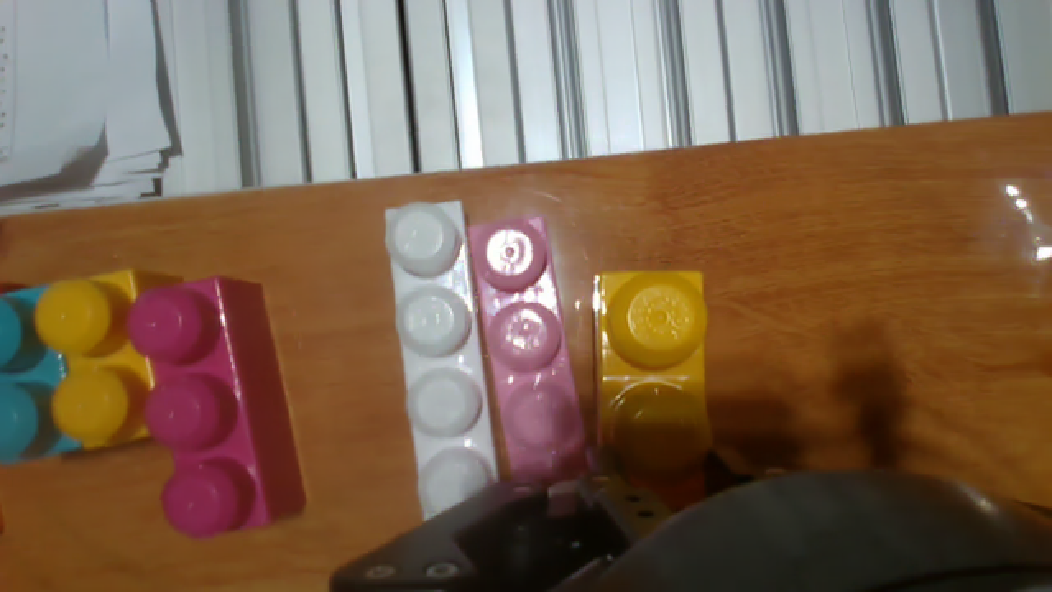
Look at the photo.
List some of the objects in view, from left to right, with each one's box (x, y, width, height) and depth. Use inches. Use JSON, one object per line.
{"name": "blue toy brick", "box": [0, 288, 81, 176], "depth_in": 10.6}
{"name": "white paper stack", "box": [0, 0, 178, 214], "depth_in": 12.0}
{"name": "yellow toy brick", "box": [35, 270, 146, 179], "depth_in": 10.0}
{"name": "magenta toy brick", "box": [128, 278, 178, 260], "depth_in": 10.1}
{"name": "white toy brick", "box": [386, 201, 110, 317], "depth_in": 10.8}
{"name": "magenta toy brick", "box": [468, 217, 117, 265], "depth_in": 10.9}

